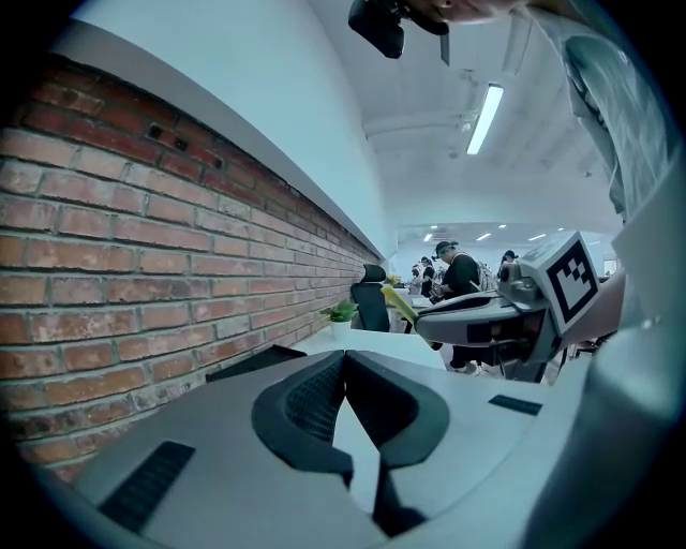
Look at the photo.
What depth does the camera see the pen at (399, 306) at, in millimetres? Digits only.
181
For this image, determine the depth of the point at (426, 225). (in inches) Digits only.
123.3
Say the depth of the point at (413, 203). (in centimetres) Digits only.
306.3
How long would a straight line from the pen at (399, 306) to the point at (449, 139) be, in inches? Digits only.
115.6
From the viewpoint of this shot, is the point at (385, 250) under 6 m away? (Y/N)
Y
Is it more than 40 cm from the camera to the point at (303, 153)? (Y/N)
Y
